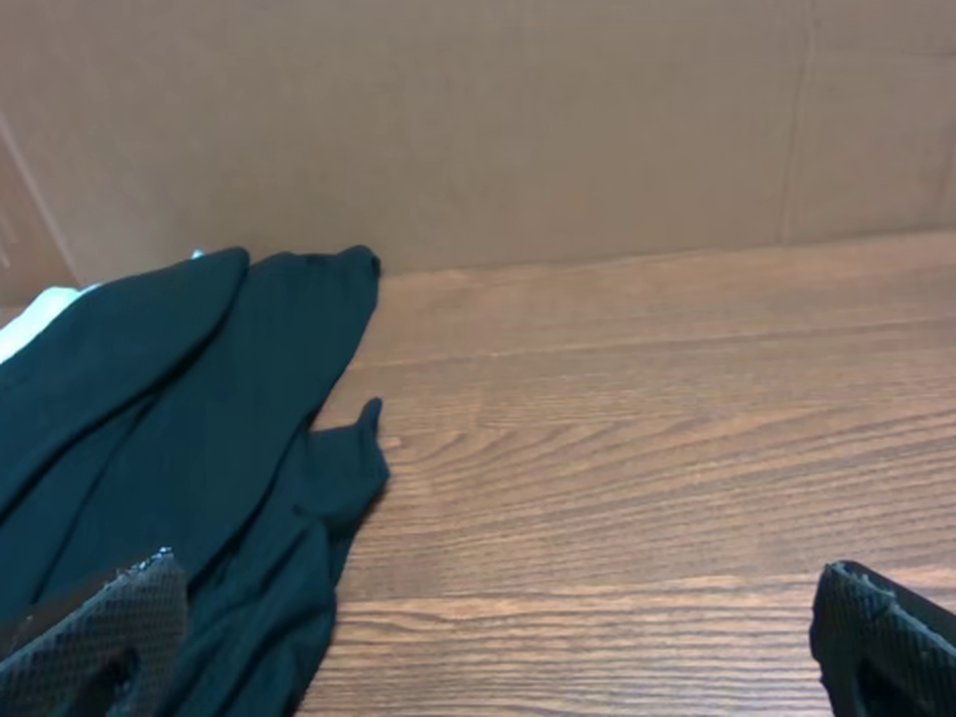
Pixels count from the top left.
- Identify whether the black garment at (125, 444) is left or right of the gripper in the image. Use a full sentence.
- To grasp the black garment at (125, 444), the jaws have to slide left.
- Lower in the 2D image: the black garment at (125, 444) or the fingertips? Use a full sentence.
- In the 2D image, the fingertips appear lower than the black garment at (125, 444).
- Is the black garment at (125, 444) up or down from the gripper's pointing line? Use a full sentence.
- To aim directly at the black garment at (125, 444), the end effector must shift, in its own frame, down.
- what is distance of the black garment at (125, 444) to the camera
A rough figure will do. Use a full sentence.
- The range from the camera to the black garment at (125, 444) is 37 cm.
